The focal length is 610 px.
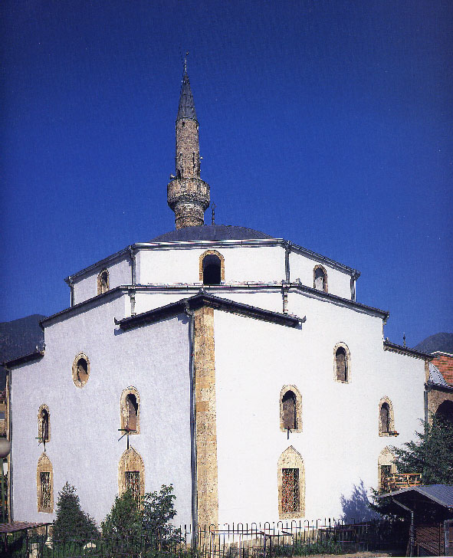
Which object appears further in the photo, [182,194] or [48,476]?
[182,194]

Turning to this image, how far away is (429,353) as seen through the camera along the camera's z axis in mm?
21141

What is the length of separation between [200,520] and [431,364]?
1322cm

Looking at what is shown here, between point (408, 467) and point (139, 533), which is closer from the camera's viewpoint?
point (139, 533)

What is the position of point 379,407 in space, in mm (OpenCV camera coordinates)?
(4687, 3925, 18641)

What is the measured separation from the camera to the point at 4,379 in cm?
4734

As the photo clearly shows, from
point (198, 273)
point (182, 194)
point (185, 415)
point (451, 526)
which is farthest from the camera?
point (182, 194)

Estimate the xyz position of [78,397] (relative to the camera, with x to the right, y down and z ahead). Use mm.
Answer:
(-4318, 3457, 17797)

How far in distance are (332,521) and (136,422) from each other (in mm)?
5769

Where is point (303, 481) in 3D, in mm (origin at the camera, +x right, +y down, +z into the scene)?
(1980, 5186, 15594)

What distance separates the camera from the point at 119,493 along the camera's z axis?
622 inches

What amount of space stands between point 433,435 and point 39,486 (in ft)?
39.2

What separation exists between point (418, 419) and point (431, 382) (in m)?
1.61

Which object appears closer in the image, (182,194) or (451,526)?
(451,526)

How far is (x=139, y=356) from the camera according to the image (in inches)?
626

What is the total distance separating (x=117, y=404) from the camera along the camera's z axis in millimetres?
16234

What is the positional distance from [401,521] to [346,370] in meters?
4.47

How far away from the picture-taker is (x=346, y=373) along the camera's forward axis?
17.8m

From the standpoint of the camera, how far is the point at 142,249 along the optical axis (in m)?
18.0

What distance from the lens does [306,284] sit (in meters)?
18.8

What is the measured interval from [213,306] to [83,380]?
18.3 ft

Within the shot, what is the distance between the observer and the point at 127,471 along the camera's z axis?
15.7 m

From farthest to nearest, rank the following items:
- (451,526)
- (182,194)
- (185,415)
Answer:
(182,194) → (185,415) → (451,526)
